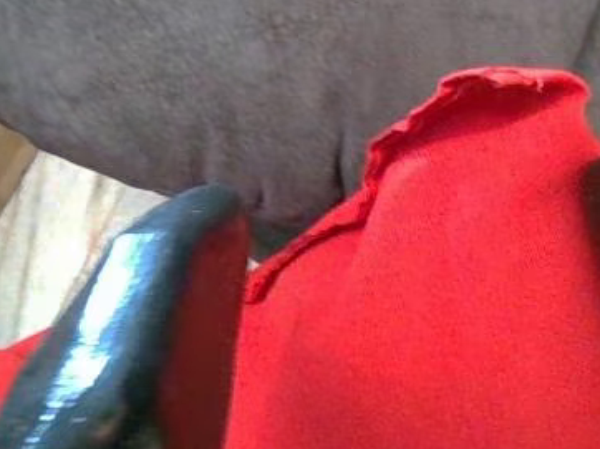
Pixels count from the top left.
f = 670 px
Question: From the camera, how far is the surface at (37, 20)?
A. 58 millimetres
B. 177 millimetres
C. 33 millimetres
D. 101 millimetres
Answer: B.

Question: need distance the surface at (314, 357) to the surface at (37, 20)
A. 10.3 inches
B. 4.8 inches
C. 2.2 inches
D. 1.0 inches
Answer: B.

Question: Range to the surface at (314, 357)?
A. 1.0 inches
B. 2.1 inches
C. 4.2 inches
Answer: C.

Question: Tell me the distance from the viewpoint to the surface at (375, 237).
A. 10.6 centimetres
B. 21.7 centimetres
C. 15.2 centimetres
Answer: A.

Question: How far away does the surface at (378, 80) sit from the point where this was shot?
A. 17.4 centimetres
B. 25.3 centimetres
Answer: A.

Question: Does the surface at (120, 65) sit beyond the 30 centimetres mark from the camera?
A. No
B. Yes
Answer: A.

